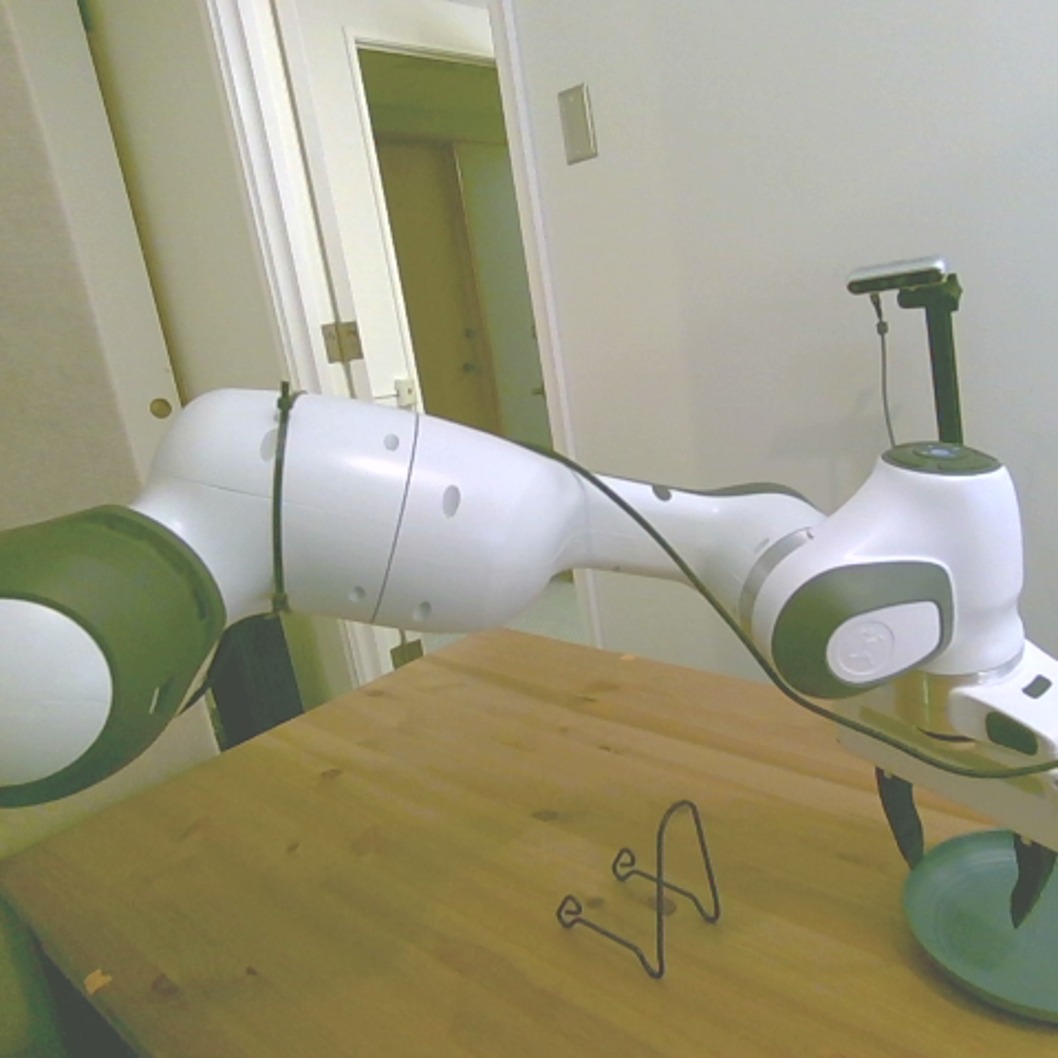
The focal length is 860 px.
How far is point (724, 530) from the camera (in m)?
0.56
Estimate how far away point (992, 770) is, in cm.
55.4
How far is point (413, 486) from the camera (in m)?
0.39
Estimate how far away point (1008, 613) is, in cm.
51.4
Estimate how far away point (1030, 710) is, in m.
0.51
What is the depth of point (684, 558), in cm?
56.9
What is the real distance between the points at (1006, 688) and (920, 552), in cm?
11.2
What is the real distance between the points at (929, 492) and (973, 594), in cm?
6.8
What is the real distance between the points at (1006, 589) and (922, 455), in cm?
9.3
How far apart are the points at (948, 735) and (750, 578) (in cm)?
17.5
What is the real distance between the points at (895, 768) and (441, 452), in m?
0.42
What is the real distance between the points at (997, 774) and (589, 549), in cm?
29.8
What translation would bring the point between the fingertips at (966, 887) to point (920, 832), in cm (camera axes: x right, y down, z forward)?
-2.7, -3.3, 2.2
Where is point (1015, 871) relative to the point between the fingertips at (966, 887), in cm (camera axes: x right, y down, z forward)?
0.8, -3.5, -6.0
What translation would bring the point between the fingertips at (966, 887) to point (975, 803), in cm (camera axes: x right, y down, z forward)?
-2.1, -8.3, -6.6
